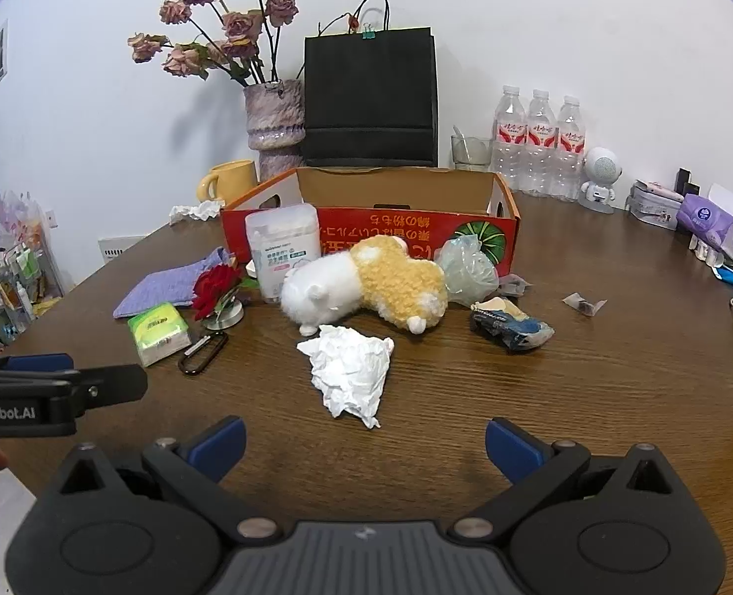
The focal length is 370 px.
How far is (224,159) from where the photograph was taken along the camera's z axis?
88.7cm

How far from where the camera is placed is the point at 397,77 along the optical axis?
593 millimetres

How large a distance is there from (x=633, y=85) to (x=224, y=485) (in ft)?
3.064

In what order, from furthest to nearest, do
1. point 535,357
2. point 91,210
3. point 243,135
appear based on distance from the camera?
1. point 91,210
2. point 243,135
3. point 535,357

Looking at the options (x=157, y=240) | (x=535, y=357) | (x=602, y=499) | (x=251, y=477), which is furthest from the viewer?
(x=157, y=240)

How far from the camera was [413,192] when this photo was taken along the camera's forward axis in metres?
0.568

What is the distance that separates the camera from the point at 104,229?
44.81 inches

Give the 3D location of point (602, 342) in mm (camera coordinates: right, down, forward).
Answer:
(212, 35, 281)

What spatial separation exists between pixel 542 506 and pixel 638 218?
2.641 feet

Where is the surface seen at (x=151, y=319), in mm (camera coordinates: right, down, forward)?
(-201, 16, 303)

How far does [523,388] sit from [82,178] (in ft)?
5.021

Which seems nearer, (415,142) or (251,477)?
(251,477)

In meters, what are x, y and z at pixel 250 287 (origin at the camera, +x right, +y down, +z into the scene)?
(-0.123, -0.012, 0.382)

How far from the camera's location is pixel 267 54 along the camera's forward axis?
719 mm

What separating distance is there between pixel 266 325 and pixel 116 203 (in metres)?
1.145

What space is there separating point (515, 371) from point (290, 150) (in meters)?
0.666

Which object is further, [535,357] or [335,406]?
[535,357]

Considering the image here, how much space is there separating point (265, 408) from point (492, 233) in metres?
0.260

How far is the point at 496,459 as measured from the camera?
0.375 ft

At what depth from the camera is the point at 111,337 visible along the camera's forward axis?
0.319 m

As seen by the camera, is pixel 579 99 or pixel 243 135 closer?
pixel 579 99

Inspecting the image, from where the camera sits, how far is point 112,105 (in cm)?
86.5

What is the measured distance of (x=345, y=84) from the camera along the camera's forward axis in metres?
0.626
